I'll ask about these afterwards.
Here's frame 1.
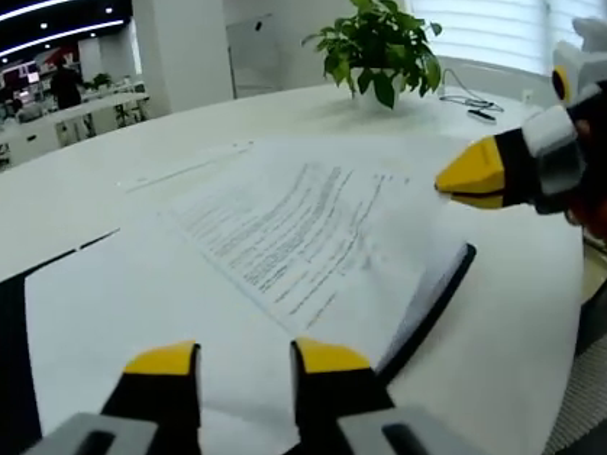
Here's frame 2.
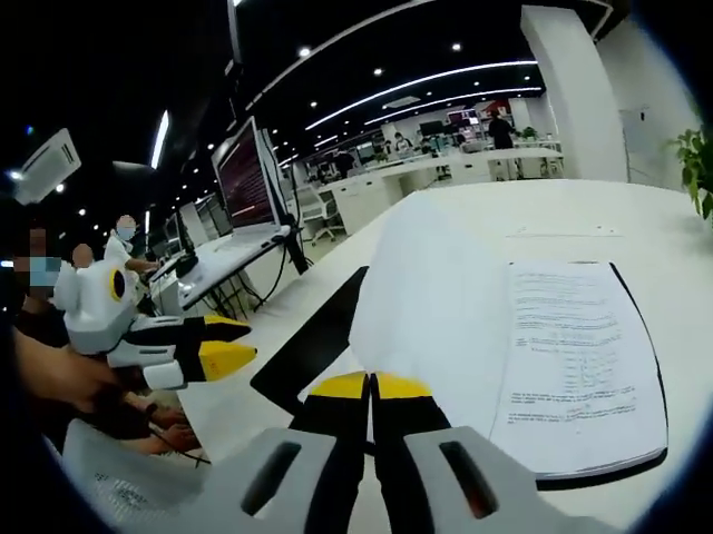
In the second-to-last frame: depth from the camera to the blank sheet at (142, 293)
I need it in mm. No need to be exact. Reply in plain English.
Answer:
The z-distance from the camera to the blank sheet at (142, 293) is 225 millimetres.
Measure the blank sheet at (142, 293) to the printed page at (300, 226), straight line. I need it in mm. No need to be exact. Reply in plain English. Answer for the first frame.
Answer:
The direct distance between the blank sheet at (142, 293) and the printed page at (300, 226) works out to 162 millimetres.
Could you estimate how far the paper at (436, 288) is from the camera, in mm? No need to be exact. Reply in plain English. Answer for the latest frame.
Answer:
The scene depth at the paper at (436, 288) is 333 millimetres.
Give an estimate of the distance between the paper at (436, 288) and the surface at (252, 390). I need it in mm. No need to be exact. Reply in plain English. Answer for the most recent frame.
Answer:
The paper at (436, 288) and the surface at (252, 390) are 296 millimetres apart.
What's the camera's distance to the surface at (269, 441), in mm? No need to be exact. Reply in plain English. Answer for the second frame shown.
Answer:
The distance between the camera and the surface at (269, 441) comes out to 49 millimetres.
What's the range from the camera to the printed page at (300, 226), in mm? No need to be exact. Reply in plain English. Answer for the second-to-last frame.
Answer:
The printed page at (300, 226) has a depth from the camera of 303 millimetres.
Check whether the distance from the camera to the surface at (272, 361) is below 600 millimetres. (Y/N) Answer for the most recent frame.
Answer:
Y
